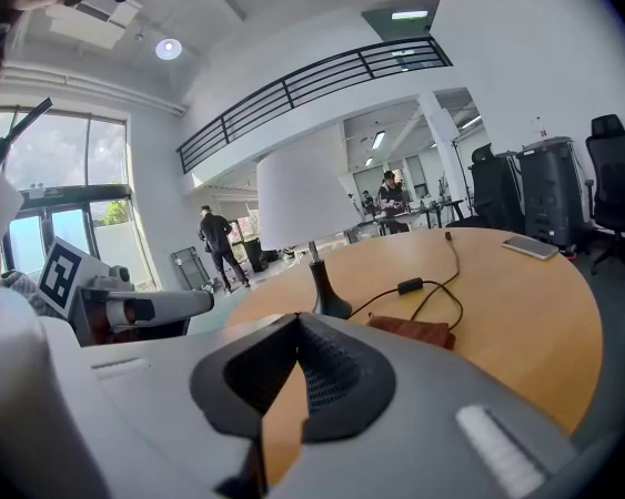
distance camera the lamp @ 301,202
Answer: about 243 millimeters
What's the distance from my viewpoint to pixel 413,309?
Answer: about 297 millimeters
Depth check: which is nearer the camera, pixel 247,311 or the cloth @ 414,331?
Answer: the cloth @ 414,331
